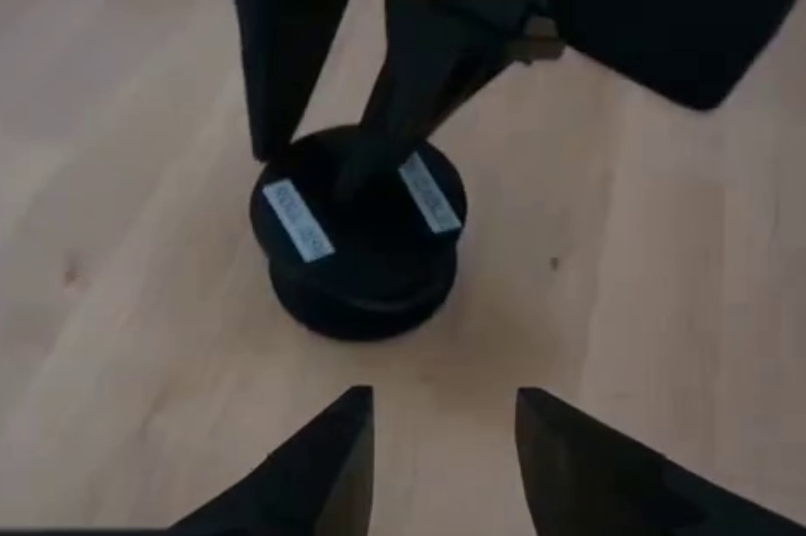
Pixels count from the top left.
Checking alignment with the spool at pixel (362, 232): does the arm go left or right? Left.
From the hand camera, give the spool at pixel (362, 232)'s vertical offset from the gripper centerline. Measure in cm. Up 2.0 cm.
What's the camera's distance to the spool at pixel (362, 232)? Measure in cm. 17.1 cm.
